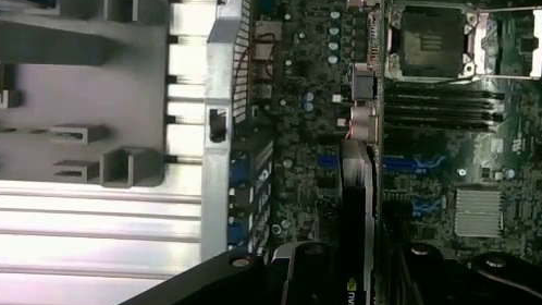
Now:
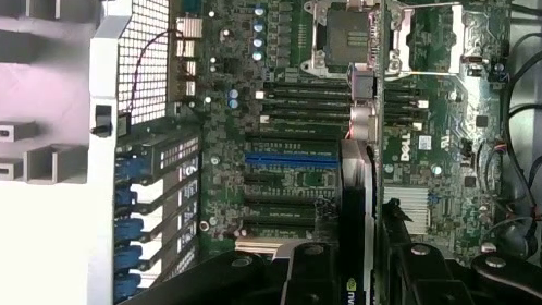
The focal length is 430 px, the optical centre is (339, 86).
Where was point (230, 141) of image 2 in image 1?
[303, 144]
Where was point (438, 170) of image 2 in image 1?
[511, 173]
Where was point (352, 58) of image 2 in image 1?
[425, 61]
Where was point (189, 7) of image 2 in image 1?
[264, 9]
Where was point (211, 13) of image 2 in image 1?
[287, 16]
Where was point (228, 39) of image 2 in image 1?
[301, 42]
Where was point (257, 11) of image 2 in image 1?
[333, 14]
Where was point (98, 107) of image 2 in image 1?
[212, 111]
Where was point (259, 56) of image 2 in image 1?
[335, 59]
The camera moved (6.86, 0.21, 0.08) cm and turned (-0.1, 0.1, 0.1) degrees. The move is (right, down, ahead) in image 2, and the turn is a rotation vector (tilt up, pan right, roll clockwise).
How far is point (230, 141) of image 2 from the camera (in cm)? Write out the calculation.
In image 1: (303, 144)
Lens distortion: small
With the camera's turn undone = (303, 144) rotated by (0.1, -0.1, -0.1) degrees = (302, 143)
Shift in x = 302 − 230 = 72 px
Pixels from centre = 302 − 339 = -37 px
Depth = (focal length × move right − pixels from centre × move ahead) ÷ shift = (430 × 6.86 − (-37) × 0.08) ÷ 72 = (2949.8 − (-2.96)) ÷ 72 = 2952.76 ÷ 72 = 41.0 cm
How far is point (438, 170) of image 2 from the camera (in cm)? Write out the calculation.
In image 1: (511, 173)
Lens distortion: small
With the camera's turn undone = (511, 173) rotated by (0.1, -0.1, -0.1) degrees = (510, 172)
Shift in x = 510 − 438 = 72 px
Pixels from centre = 510 − 339 = 171 px
Depth = (focal length × move right − pixels from centre × move ahead) ÷ shift = (430 × 6.86 − 171 × 0.08) ÷ 72 = (2949.8 − 13.68) ÷ 72 = 2936.12 ÷ 72 = 40.8 cm
